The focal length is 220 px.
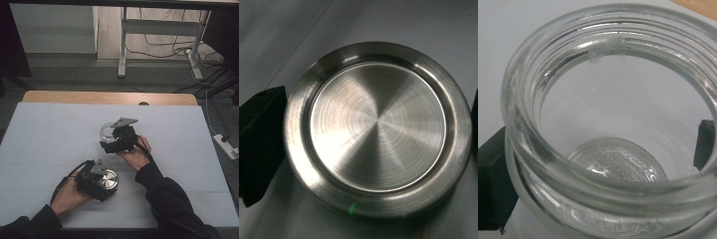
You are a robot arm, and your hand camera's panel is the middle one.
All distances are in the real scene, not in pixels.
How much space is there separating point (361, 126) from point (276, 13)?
9.3cm

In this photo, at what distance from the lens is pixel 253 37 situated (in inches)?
4.64

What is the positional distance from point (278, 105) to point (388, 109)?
4.0 cm

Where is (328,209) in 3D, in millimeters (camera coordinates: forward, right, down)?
(87, -12, 36)

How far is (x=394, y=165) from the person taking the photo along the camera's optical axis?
0.069 m

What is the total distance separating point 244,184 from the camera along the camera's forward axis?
0.064m

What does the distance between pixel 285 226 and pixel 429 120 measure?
0.068m

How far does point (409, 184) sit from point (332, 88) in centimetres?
4.3

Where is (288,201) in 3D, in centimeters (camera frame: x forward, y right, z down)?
(8.8, -2.8, 3.3)

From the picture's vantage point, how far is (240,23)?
0.398 feet

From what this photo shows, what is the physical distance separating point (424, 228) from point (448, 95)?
52 mm

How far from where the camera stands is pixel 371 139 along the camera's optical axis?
0.073m

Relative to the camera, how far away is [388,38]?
11.6cm

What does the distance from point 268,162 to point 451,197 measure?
0.236 feet

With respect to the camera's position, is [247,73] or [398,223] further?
[247,73]

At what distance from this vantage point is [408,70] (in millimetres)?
79

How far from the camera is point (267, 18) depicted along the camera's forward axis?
122 millimetres

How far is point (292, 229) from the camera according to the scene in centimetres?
8.4

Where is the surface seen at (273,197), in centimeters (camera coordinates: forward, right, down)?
(8.9, -3.5, 3.2)

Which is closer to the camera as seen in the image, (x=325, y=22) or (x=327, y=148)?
(x=327, y=148)

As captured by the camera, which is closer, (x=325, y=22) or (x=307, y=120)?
(x=307, y=120)
